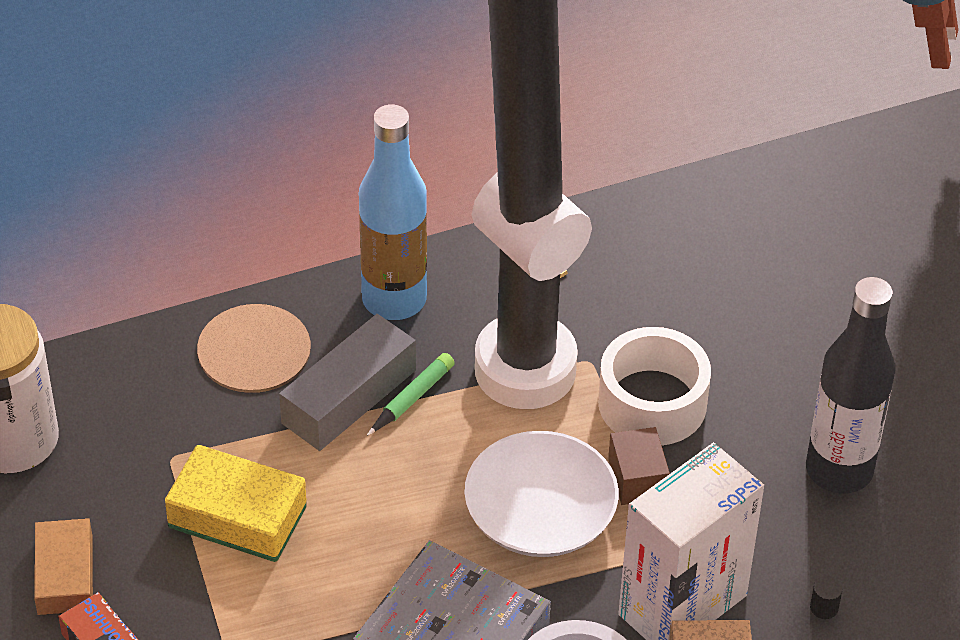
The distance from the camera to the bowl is 2.24 metres.
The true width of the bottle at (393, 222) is 0.06 metres.
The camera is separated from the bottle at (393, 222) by 2.28 metres.
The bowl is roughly 0.13 metres across.
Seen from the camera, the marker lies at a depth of 2.30 metres.
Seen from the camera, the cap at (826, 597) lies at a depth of 2.15 metres.
